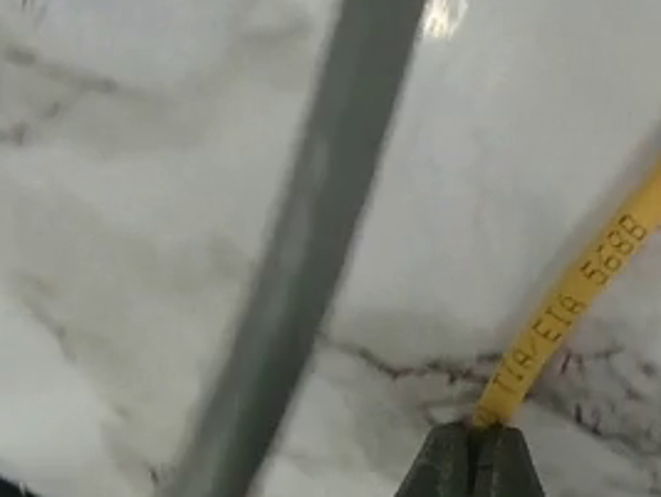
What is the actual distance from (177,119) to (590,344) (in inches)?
2.62

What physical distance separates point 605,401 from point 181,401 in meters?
0.07

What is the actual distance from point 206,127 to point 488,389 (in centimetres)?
5.5

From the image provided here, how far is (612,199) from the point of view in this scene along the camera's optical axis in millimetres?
127

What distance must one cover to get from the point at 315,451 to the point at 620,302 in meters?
0.06

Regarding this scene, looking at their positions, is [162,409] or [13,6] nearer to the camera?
[13,6]

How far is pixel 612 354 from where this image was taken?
137 mm

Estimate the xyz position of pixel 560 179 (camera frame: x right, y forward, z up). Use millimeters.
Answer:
(31, 128, 9)

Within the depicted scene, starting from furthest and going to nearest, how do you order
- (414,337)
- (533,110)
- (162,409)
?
(162,409) → (414,337) → (533,110)

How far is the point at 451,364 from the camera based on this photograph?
14.6 centimetres

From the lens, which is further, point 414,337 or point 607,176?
point 414,337

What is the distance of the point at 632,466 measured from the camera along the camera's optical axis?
14.3cm

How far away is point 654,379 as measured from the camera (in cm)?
13.6

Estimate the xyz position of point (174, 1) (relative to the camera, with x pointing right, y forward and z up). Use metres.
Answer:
(-0.020, 0.136, 0.032)

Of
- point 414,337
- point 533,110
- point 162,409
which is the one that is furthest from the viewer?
point 162,409

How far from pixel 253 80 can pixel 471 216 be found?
3.5cm

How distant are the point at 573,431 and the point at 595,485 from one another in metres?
0.01

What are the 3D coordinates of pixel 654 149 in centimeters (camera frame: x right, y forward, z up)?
(4.2, 12.2, 1.3)

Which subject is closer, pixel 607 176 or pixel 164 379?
pixel 607 176

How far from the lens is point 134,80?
0.469 feet

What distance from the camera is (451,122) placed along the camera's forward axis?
0.427 feet

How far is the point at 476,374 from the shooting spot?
0.14 m

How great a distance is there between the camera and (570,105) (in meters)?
0.12
